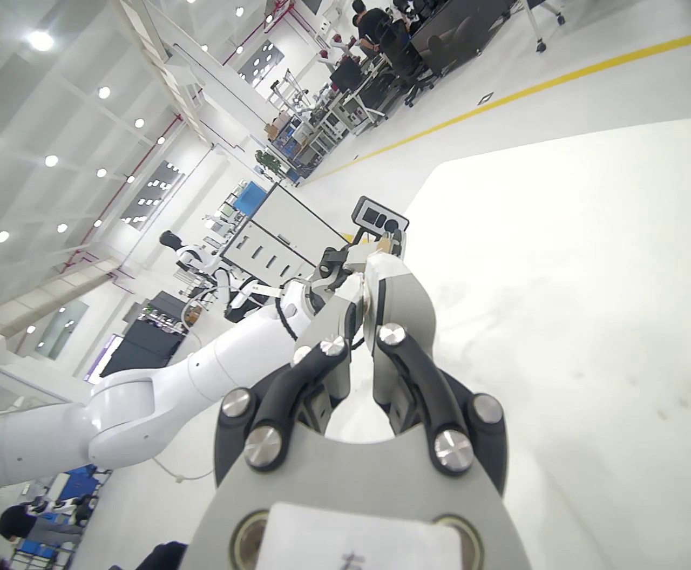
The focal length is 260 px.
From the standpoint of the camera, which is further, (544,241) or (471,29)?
(471,29)

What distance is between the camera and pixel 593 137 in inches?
13.99

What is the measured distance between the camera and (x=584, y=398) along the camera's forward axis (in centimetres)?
21.8

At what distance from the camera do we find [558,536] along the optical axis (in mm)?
179

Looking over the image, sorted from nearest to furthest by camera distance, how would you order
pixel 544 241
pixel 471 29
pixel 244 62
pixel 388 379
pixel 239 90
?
pixel 388 379, pixel 544 241, pixel 471 29, pixel 239 90, pixel 244 62

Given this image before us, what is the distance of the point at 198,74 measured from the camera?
3.918m

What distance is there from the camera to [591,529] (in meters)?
0.168

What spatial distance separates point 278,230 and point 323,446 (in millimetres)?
1833

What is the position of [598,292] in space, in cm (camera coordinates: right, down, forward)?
(24.6, 2.1, 25.4)

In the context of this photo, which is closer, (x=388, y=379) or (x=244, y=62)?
(x=388, y=379)

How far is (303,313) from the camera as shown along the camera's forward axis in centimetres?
33.2

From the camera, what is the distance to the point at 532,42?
2.134 metres

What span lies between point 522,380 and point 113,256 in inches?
270.28

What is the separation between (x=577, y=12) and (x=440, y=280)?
3.072 m

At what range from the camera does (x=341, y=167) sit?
431.5 centimetres

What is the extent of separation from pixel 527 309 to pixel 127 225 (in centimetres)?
673.3

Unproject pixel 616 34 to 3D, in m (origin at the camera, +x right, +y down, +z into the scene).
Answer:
(1.604, -1.464, 1.394)

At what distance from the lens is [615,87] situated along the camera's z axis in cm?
120.4

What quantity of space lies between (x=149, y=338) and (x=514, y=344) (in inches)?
186.71

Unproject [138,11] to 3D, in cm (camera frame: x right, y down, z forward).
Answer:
(-253.9, -303.7, 258.6)

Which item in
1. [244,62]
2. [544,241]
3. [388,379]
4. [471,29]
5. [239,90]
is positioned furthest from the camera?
[244,62]

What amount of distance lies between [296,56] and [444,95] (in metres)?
4.246

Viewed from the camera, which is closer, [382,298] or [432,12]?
[382,298]
